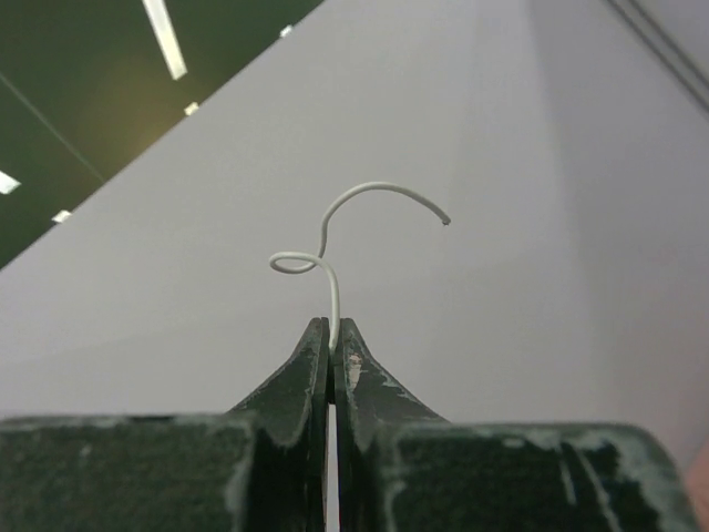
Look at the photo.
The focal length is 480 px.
What depth would a depth sensor at the camera report for the point at (x=599, y=72)? 0.809 m
What depth would a depth sensor at the camera report for the point at (x=544, y=185)? 0.772 m
What depth would a depth sensor at the camera report for the point at (x=701, y=347)? 0.784 m
What depth would a depth sensor at the camera report for the point at (x=212, y=68)? 0.726 m
What depth would a depth sensor at the camera report for the point at (x=675, y=344)? 0.777 m
What depth would a depth sensor at the camera report for the point at (x=604, y=313)? 0.764 m
